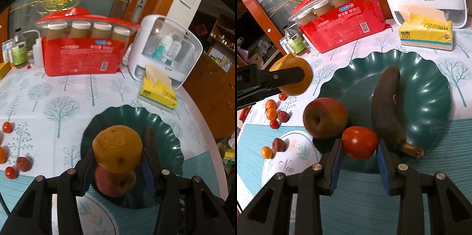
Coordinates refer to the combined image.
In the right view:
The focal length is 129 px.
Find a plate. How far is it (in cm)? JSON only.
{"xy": [432, 94], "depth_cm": 16.9}
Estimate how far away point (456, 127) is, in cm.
14.0
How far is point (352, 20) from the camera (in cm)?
35.4
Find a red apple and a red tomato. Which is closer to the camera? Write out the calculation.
Red apple: pixel (324, 117), depth ~ 16.9 cm
Red tomato: pixel (359, 142), depth ~ 10.7 cm
Comparison: 10.7 < 16.9
Closer to the camera: red tomato
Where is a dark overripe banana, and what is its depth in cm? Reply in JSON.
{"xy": [387, 109], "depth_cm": 16.5}
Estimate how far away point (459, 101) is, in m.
0.157
